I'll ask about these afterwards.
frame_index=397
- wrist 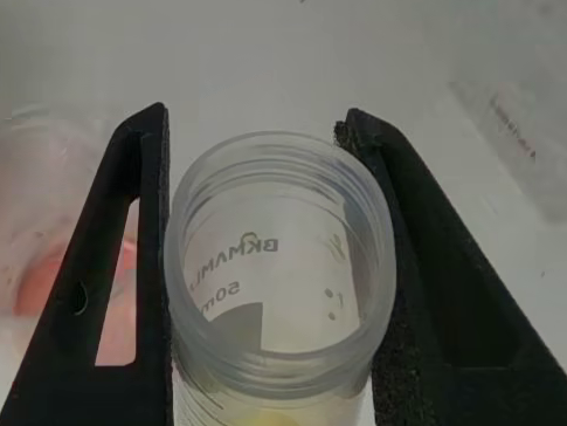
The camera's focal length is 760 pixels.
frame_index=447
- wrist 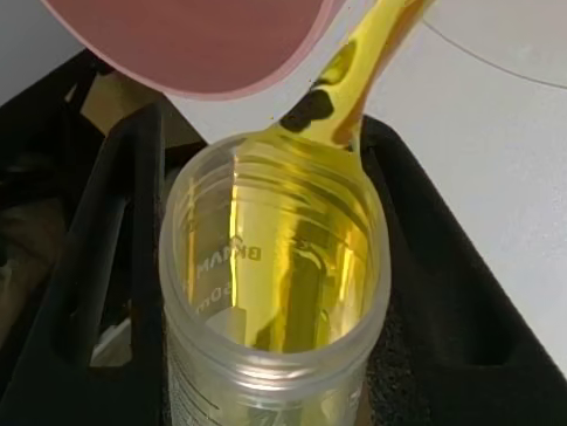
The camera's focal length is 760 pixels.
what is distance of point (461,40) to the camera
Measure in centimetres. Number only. 26.2
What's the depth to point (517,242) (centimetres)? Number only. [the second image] 30.6
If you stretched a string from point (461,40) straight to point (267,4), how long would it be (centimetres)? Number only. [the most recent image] 6.8
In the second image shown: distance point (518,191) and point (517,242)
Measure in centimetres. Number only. 2.6
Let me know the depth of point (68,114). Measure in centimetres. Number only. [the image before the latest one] 38.5
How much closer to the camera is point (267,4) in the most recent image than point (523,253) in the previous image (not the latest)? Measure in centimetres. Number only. 11.9
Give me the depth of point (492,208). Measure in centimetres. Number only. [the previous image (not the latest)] 37.5
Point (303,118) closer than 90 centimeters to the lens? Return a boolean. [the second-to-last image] true
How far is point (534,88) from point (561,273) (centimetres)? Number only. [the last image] 8.0
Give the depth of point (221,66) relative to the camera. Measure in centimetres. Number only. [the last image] 23.5
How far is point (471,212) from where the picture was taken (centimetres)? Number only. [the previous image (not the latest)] 37.3
